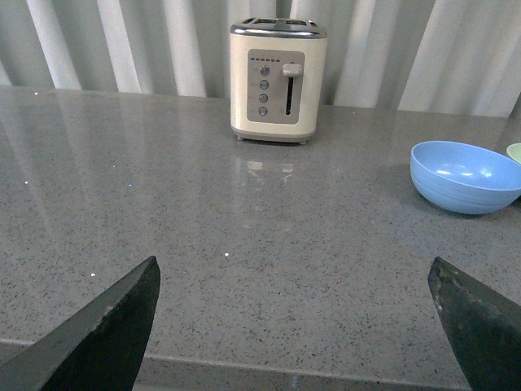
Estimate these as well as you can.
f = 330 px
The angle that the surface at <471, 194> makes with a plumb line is 15°.
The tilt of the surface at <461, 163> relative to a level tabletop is 64°.
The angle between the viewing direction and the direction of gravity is 59°.
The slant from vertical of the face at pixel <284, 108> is 4°.
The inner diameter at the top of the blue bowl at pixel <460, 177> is 0.130 m.
